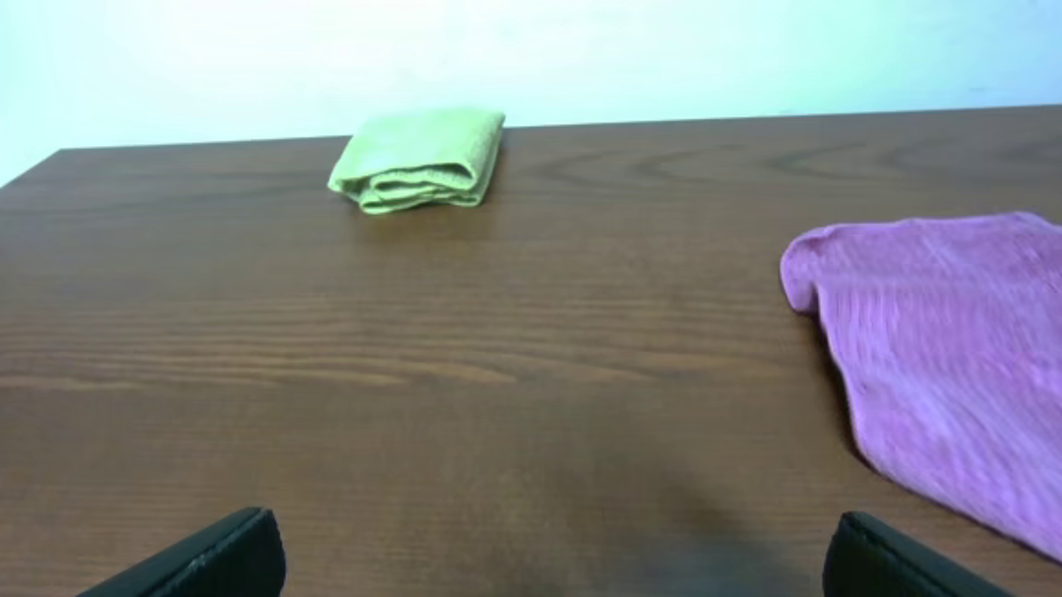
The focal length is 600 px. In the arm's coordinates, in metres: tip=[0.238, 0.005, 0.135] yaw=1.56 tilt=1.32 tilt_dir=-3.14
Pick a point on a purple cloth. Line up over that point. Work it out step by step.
Purple cloth: at (973, 304)
Where the gripper would land: below the image
Error right in the image ~ 0.247 m
Error up in the image ~ 0.228 m
Image right, in the arm's axes = (cos(yaw), sin(yaw)) = (cos(1.56), sin(1.56)) = (0.011, 1.000)
Image up, in the arm's axes = (-sin(yaw), cos(yaw)) = (-1.000, 0.011)
Move = error right * image right + error up * image up = 0.247 * (0.011, 1.000) + 0.228 * (-1.000, 0.011) = (-0.225, 0.250) m
New position = tip + move = (0.238, 0.005) + (-0.225, 0.250) = (0.013, 0.255) m
Length of the move = sqrt((-0.225)**2 + 0.250**2) = 0.336 m
Lined up before the move (within 0.02 m)? 0.336 >= 0.02, so no
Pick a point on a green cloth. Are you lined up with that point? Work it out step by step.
Green cloth: at (416, 162)
Where the gripper would land: below the image
Error right in the image ~ -0.106 m
Error up in the image ~ 0.376 m
Image right, in the arm's axes = (cos(yaw), sin(yaw)) = (cos(1.56), sin(1.56)) = (0.011, 1.000)
Image up, in the arm's axes = (-sin(yaw), cos(yaw)) = (-1.000, 0.011)
Move = error right * image right + error up * image up = -0.106 * (0.011, 1.000) + 0.376 * (-1.000, 0.011) = (-0.377, -0.102) m
New position = tip + move = (0.238, 0.005) + (-0.377, -0.102) = (-0.139, -0.097) m
Length of the move = sqrt((-0.377)**2 + (-0.102)**2) = 0.391 m
Lined up (within 0.02 m)? 0.391 >= 0.02, so no
